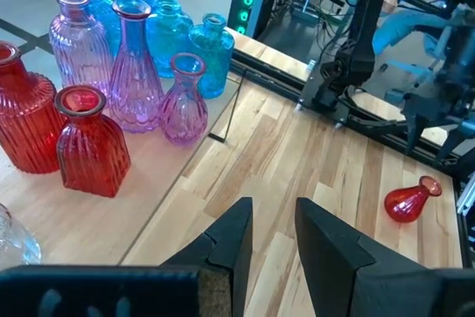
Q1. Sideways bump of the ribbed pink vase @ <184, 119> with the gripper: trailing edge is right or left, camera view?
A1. right

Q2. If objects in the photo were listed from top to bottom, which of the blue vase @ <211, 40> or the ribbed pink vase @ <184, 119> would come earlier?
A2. the blue vase

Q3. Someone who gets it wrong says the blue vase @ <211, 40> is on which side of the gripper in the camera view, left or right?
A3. right

